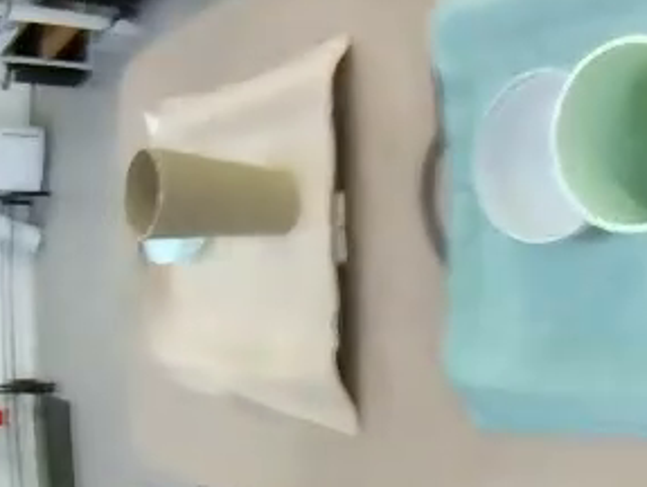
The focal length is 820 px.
The z-distance from the camera to the spot at (300, 273) is 0.805 metres.
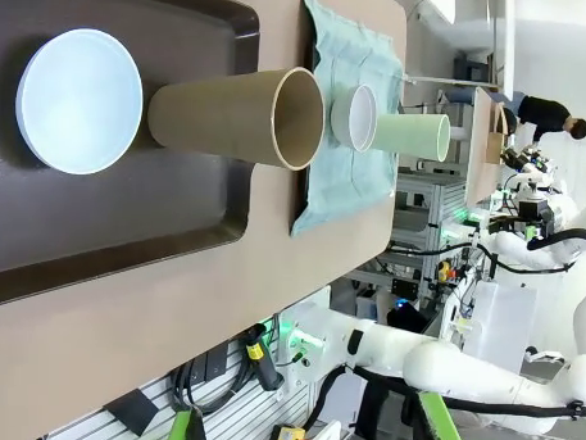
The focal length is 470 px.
The z-distance from the camera to the spot at (380, 91) is 0.932 metres.
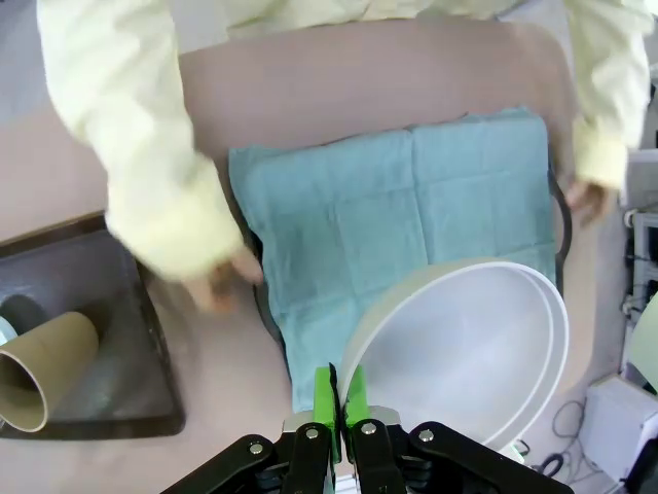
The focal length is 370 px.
The z-distance from the camera to the spot at (571, 471) is 1.814 metres.
